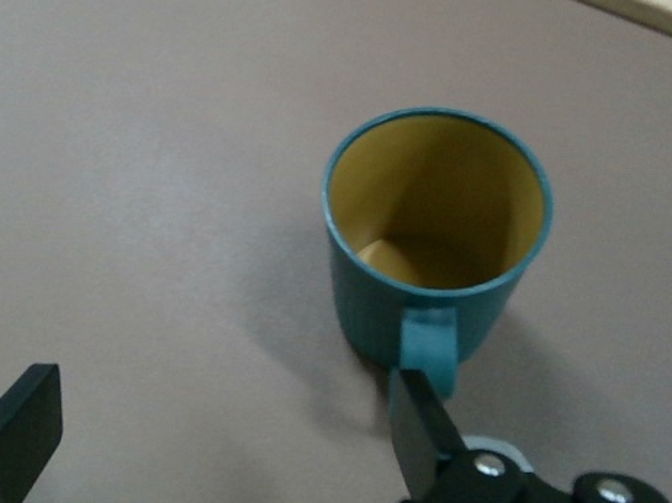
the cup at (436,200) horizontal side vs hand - Right.
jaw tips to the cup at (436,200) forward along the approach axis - 108mm.
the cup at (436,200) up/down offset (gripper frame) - Up 46mm.
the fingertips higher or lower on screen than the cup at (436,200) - Lower.
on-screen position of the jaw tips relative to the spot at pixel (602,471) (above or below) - Above.
